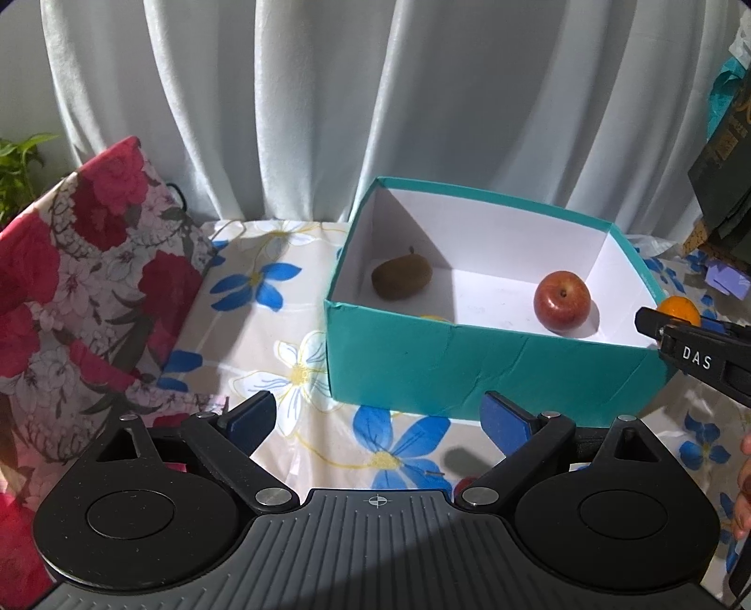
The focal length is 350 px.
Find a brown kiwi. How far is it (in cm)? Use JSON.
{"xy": [402, 278], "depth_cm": 35.9}
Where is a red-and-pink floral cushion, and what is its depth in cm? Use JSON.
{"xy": [80, 291], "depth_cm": 22.4}
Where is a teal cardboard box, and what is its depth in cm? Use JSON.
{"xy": [470, 371], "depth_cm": 22.8}
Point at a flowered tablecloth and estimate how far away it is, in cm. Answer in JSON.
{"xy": [291, 301], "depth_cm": 36.5}
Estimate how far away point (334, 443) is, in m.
0.26
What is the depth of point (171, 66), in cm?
28.1
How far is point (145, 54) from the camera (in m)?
0.29
